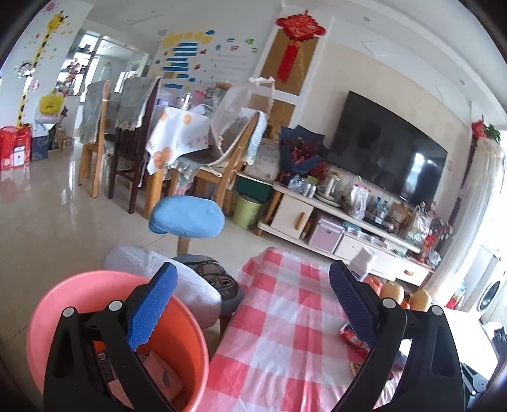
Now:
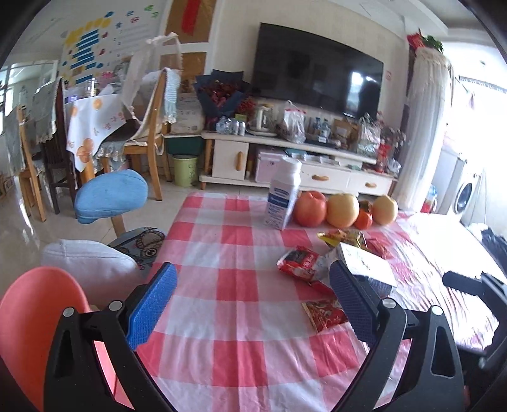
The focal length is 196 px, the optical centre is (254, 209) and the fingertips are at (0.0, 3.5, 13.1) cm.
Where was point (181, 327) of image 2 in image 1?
[264, 363]
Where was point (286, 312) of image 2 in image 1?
[339, 367]
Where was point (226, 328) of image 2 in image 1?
[297, 370]
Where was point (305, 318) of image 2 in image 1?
[350, 373]
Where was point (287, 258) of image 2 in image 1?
[346, 328]
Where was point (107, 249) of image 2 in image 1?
[198, 278]
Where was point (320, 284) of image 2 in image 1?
[365, 351]
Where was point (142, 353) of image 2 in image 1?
[227, 379]
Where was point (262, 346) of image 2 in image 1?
[320, 387]
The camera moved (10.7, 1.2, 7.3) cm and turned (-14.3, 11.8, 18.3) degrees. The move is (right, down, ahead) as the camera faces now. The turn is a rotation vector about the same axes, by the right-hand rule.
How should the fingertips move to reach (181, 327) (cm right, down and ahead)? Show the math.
In image 1: (264, 363)
Lens distortion: too large to triangulate
Depth: about 18.4 cm
Right of the camera: about -8.5 cm
Down from the camera: about 13.5 cm
Offset = (right, down, depth) - fingertips = (-8.5, 13.5, 18.4) - (0.0, 3.5, 13.1) = (-8.5, 10.0, 5.3) cm
If I closed now, would that point be between the fingertips? no
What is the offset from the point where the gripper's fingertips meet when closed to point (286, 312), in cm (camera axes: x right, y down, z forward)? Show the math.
In image 1: (339, 367)
Lens distortion: too large to triangulate
Depth: about 22.1 cm
Right of the camera: about 4.0 cm
Down from the camera: about 13.1 cm
Offset = (right, down, depth) - fingertips = (4.0, 13.1, 22.1) - (0.0, 3.5, 13.1) = (4.0, 9.6, 9.0) cm
If I closed now, would that point be between the fingertips? no
